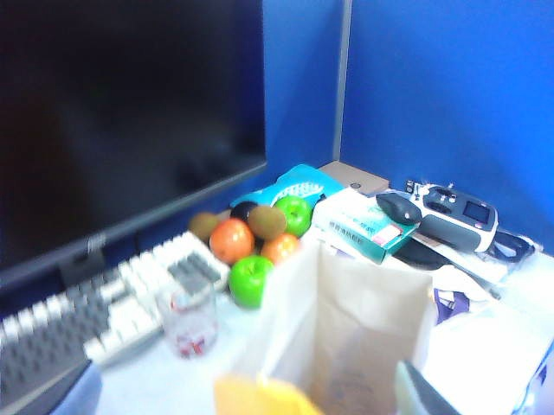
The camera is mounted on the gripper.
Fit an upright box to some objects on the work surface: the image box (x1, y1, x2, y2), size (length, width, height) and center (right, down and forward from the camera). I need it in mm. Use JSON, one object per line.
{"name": "clear plastic cup", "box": [156, 274, 218, 358], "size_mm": [90, 78, 89], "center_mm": [-128, 158, 578]}

